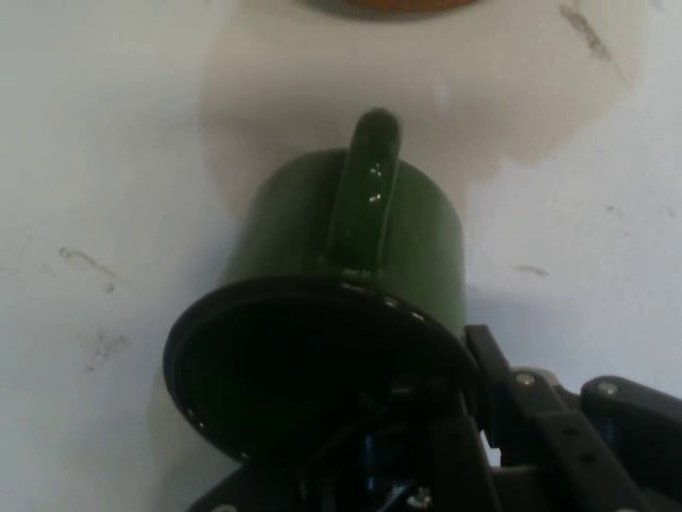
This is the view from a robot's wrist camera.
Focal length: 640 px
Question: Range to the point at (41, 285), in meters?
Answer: approx. 0.28 m

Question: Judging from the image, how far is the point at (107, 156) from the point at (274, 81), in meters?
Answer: approx. 0.08 m

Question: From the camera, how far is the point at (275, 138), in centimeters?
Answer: approx. 24 cm

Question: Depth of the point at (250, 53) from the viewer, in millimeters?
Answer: approx. 234 mm

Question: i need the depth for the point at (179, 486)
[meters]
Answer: approx. 0.31 m

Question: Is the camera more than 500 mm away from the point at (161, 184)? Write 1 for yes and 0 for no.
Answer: 0

